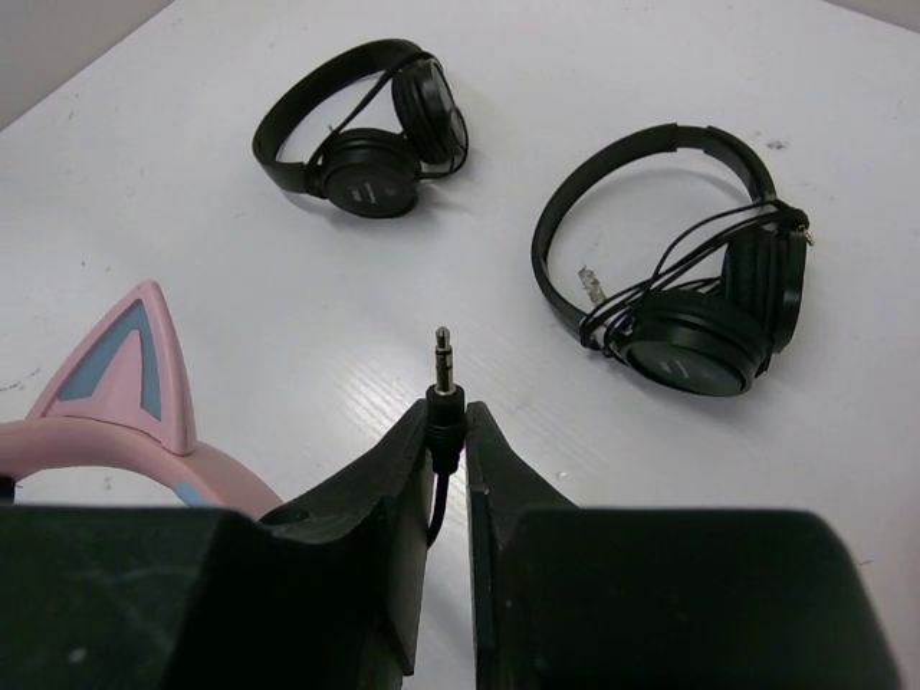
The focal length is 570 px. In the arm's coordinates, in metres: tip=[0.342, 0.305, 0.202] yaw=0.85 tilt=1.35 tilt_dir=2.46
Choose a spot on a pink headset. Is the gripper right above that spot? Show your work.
Pink headset: pixel (112, 408)
Where the gripper would land: (450, 413)
Gap right in the picture ≈ -0.088 m
Gap up in the picture ≈ 0.000 m
Picture right, in the arm's axes = (cos(yaw), sin(yaw)) = (cos(0.85), sin(0.85)) = (0.660, 0.751)
Picture up, in the arm's axes = (-sin(yaw), cos(yaw)) = (-0.751, 0.660)
Move = gap right · picture right + gap up · picture up = -0.088 · (0.660, 0.751) + 0.000 · (-0.751, 0.660) = (-0.058, -0.066) m
Goal = tip + move = (0.342, 0.305) + (-0.058, -0.066) = (0.284, 0.239) m
Distance to move = √((-0.058)² + (-0.066)²) = 0.088 m
Lined up (within 0.02 m)? 0.088 ≥ 0.02, so no
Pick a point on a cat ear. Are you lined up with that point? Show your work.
Cat ear: pixel (122, 377)
Where the gripper would land: (450, 413)
Gap right in the picture ≈ -0.087 m
Gap up in the picture ≈ 0.008 m
Picture right, in the arm's axes = (cos(yaw), sin(yaw)) = (cos(0.85), sin(0.85)) = (0.660, 0.751)
Picture up, in the arm's axes = (-sin(yaw), cos(yaw)) = (-0.751, 0.660)
Move = gap right · picture right + gap up · picture up = -0.087 · (0.660, 0.751) + 0.008 · (-0.751, 0.660) = (-0.063, -0.060) m
Goal = tip + move = (0.342, 0.305) + (-0.063, -0.060) = (0.279, 0.245) m
Distance to move = √((-0.063)² + (-0.060)²) = 0.087 m
Lined up (within 0.02 m)? 0.087 ≥ 0.02, so no
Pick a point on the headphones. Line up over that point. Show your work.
Headphones: pixel (700, 337)
Where the gripper would land: (450, 413)
Gap right in the picture ≈ 0.096 m
Gap up in the picture ≈ 0.074 m
Picture right, in the arm's axes = (cos(yaw), sin(yaw)) = (cos(0.85), sin(0.85)) = (0.660, 0.751)
Picture up, in the arm's axes = (-sin(yaw), cos(yaw)) = (-0.751, 0.660)
Move = gap right · picture right + gap up · picture up = 0.096 · (0.660, 0.751) + 0.074 · (-0.751, 0.660) = (0.008, 0.121) m
Goal = tip + move = (0.342, 0.305) + (0.008, 0.121) = (0.350, 0.426) m
Distance to move = √(0.008² + 0.121²) = 0.121 m
Lined up before moving (within 0.02 m)? 0.121 ≥ 0.02, so no
